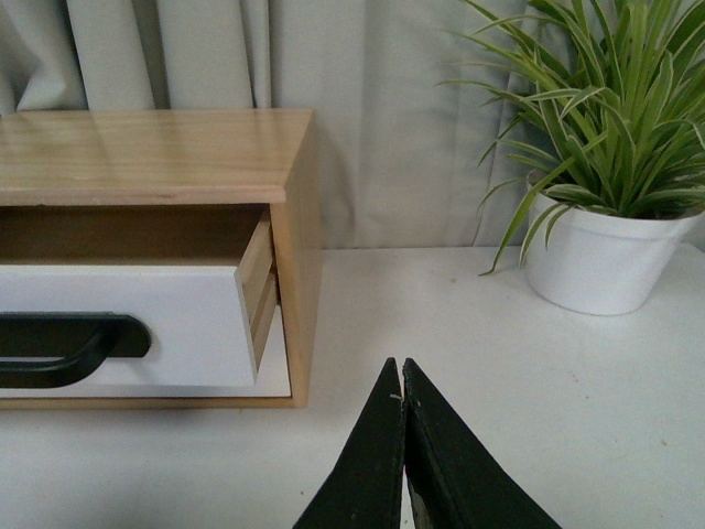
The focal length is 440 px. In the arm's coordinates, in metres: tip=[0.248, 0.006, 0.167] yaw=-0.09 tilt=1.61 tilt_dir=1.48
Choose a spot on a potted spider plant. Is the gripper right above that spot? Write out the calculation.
Potted spider plant: pixel (615, 104)
Spot straight below the gripper: below the picture
Gap right in the picture ≈ 0.223 m
Gap up in the picture ≈ 0.330 m
Picture right, in the arm's axes = (cos(yaw), sin(yaw)) = (cos(-0.09), sin(-0.09)) = (0.996, -0.090)
Picture up, in the arm's axes = (-sin(yaw), cos(yaw)) = (0.090, 0.996)
Move = gap right × picture right + gap up × picture up = 0.223 × (0.996, -0.090) + 0.330 × (0.090, 0.996) = (0.252, 0.309) m
Target = tip + move = (0.248, 0.006) + (0.252, 0.309) = (0.500, 0.315) m
Length of the move = √(0.252² + 0.309²) = 0.399 m
Lined up (within 0.02 m)? 0.399 ≥ 0.02, so no
